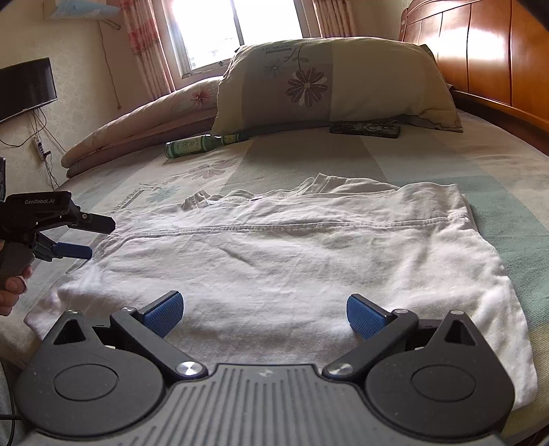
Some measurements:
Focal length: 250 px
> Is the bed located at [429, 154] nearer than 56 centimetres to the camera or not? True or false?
True.
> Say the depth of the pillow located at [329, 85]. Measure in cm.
53.4 centimetres.
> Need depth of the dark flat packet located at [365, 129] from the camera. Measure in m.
0.508 metres.
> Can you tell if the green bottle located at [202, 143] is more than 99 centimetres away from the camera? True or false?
False.
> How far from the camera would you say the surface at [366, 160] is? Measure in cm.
37.6 centimetres.
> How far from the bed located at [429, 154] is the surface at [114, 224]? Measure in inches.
18.7 inches.
